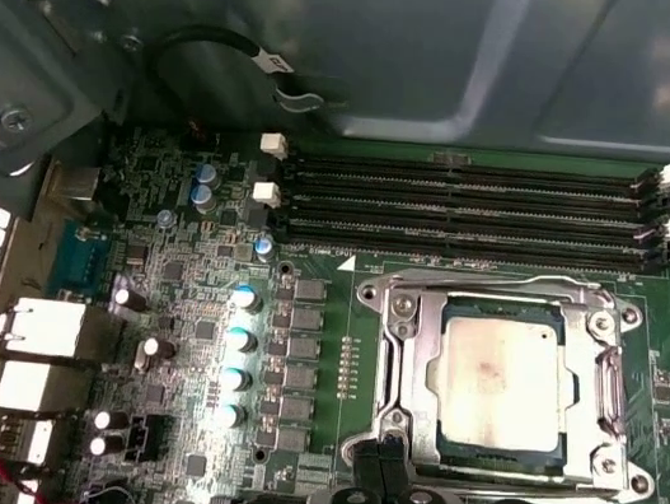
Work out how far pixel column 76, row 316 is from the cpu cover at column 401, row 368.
108 mm
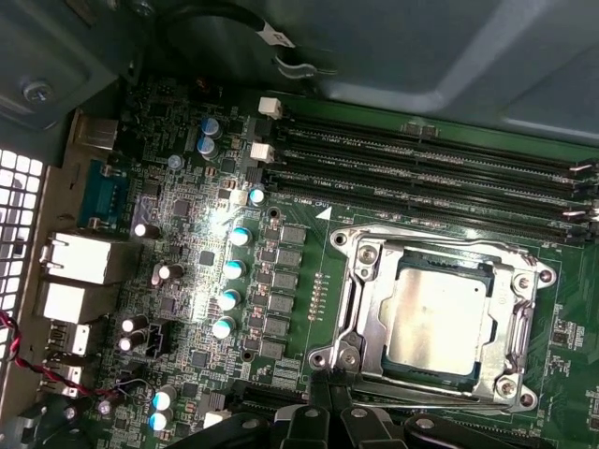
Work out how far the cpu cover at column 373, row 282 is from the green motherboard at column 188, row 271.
85 mm
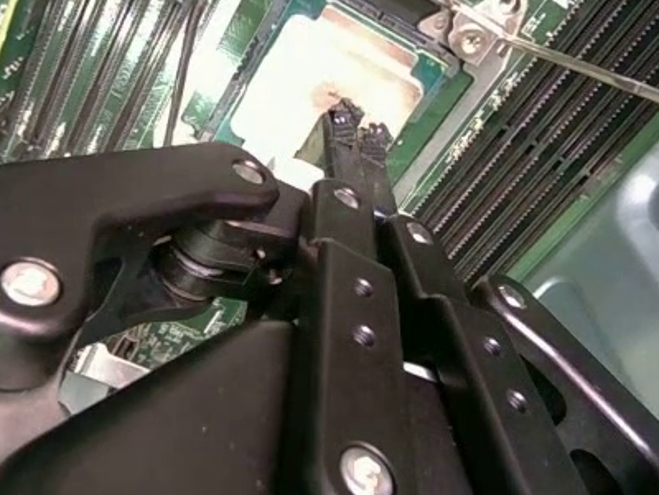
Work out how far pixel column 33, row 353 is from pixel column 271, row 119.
120 mm
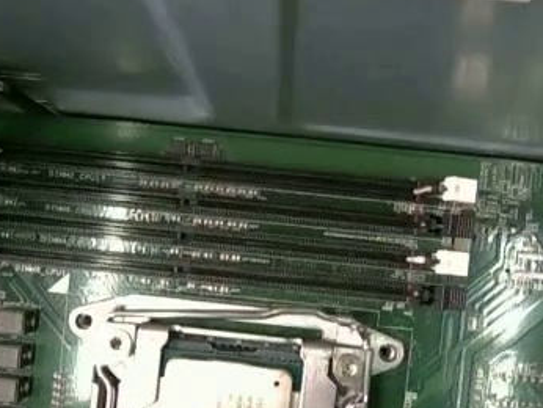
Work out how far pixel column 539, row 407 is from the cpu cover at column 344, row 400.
61 mm
